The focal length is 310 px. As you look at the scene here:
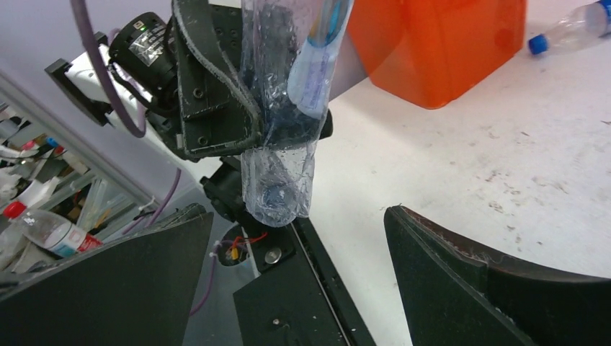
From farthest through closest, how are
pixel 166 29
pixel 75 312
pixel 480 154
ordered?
pixel 480 154 → pixel 166 29 → pixel 75 312

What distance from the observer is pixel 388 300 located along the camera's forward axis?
390mm

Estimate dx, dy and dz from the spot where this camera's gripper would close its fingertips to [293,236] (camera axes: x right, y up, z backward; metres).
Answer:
(-0.013, -0.089, -0.381)

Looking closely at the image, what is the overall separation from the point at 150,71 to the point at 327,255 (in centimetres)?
35.0

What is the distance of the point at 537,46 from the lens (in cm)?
53.6

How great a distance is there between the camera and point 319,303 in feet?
1.404

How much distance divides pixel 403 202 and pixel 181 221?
0.415 meters

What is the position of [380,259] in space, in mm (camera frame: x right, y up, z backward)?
(108, -120, -433)

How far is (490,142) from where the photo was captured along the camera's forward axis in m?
0.480

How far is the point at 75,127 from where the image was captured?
2.076 ft

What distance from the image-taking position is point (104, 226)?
2.838ft

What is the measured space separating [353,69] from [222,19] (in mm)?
639

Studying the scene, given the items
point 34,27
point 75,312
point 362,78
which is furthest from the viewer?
point 362,78

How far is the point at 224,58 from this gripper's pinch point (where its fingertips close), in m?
0.093

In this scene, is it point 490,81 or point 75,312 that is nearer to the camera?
point 75,312

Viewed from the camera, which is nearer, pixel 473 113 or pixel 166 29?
pixel 166 29

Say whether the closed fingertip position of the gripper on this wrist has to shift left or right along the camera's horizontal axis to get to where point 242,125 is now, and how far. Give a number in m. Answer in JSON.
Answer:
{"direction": "left", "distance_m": 0.031}

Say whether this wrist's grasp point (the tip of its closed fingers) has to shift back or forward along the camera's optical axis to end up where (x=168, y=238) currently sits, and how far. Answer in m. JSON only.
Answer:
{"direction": "back", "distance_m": 0.046}

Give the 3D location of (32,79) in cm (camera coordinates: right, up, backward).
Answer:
(-49.6, 17.0, -56.5)

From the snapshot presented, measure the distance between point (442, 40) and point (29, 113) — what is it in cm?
74.8

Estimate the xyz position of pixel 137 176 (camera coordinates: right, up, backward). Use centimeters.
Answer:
(-39.5, -1.1, -74.3)

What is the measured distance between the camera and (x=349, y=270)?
44.2 cm

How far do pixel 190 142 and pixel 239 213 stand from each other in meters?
0.296

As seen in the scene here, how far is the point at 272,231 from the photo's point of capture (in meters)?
0.548

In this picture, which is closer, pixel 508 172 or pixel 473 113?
pixel 508 172

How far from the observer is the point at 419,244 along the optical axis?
108mm

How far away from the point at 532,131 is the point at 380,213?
255 millimetres
